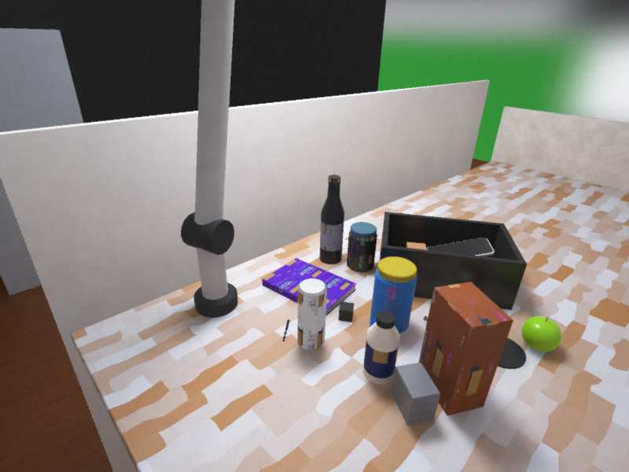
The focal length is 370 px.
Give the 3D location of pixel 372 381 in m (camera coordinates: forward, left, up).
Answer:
(0.648, -0.100, -0.253)

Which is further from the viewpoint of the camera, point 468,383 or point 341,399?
point 341,399

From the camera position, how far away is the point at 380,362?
622mm

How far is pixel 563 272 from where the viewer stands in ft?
3.204

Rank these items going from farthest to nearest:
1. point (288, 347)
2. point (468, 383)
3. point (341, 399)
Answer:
point (288, 347)
point (341, 399)
point (468, 383)

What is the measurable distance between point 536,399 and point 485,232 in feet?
1.450

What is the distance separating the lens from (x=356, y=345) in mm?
726

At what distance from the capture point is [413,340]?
0.743m

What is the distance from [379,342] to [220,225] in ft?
1.178

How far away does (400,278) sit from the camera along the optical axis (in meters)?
0.689

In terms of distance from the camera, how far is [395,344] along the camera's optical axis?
0.610 meters

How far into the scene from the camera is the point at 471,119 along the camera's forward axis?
5.975 feet

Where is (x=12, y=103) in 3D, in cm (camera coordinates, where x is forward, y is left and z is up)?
(195.4, 157.8, 69.2)

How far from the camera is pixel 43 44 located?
1.956 m

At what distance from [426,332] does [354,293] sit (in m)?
0.265

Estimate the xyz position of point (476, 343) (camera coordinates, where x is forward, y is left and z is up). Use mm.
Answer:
(528, -229, -151)

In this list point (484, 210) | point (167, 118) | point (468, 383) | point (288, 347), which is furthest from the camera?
point (484, 210)

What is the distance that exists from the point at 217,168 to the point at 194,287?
33.1cm

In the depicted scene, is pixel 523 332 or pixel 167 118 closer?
pixel 523 332

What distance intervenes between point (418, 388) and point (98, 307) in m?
0.736

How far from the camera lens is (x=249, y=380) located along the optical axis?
64.7 cm

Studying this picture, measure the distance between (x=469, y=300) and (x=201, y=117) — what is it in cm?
53.8
